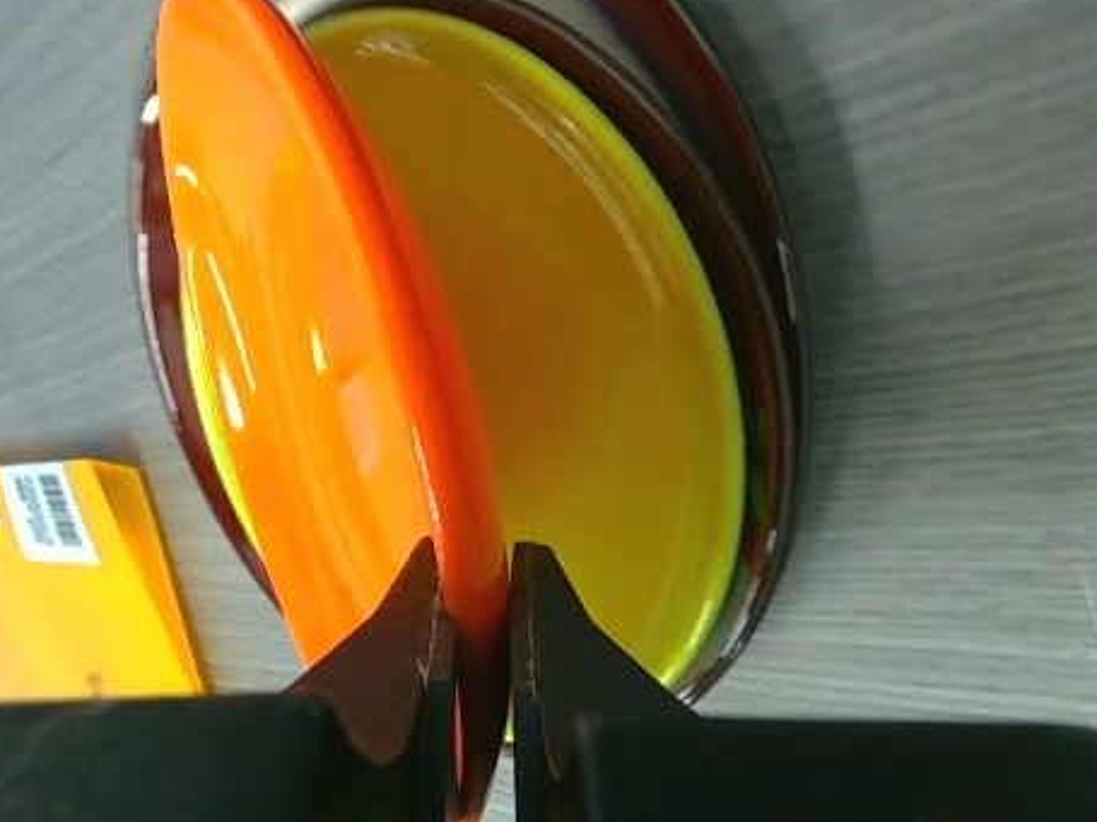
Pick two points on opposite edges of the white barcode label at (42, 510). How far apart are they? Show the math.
Actual size ~ 4.2 cm
Opposite edges: (26, 467), (63, 563)
Size in the image = sqrt((63 - 26)**2 + (563 - 467)**2) = 103 px
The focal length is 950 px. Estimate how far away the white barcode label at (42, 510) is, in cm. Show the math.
Distance from the camera = focal length * actual size / size in the image = 950 * 4.2 / 103 = 38.7 cm
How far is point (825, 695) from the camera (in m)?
0.192
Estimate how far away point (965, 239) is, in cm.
14.9
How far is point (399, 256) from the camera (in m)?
0.114
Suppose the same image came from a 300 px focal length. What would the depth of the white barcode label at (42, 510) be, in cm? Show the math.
Distance from the camera = focal length * actual size / size in the image = 300 * 4.2 / 103 = 12.2 cm
